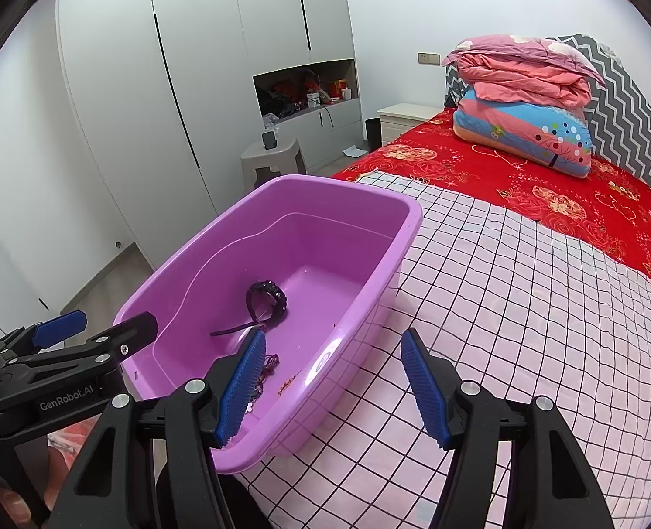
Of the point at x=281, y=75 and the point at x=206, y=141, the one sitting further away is the point at x=281, y=75.
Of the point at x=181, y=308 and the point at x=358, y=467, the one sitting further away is the point at x=181, y=308.
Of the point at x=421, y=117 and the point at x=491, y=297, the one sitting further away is the point at x=421, y=117.
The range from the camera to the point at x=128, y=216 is 113.9 cm.
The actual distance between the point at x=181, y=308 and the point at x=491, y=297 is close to 49.9 cm.
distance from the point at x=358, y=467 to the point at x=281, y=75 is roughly 239.7 cm
